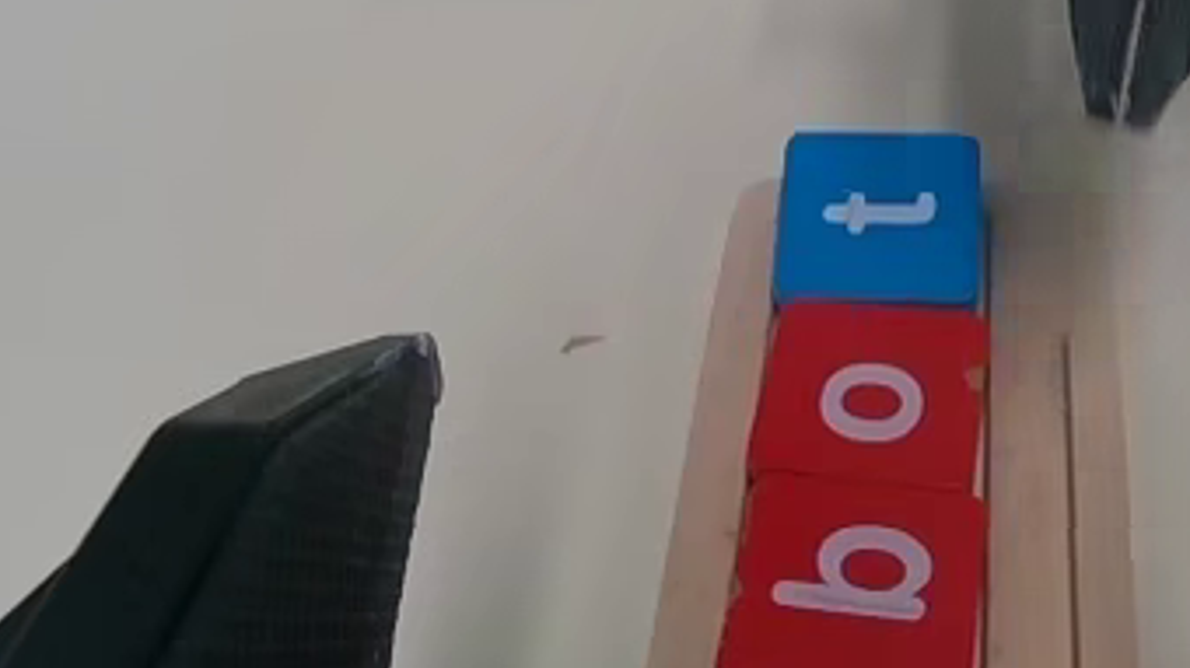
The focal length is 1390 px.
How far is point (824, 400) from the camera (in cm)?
19.1
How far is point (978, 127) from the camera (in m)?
0.243
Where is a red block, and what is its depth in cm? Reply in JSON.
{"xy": [852, 613], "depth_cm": 16.8}
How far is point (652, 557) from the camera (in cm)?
18.9
